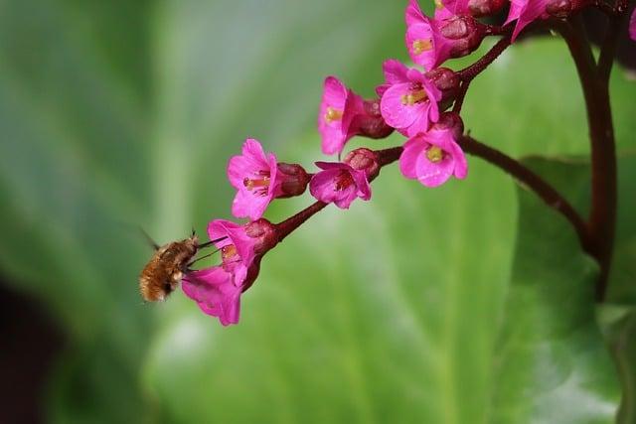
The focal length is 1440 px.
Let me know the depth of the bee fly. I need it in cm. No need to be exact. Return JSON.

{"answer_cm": 22}

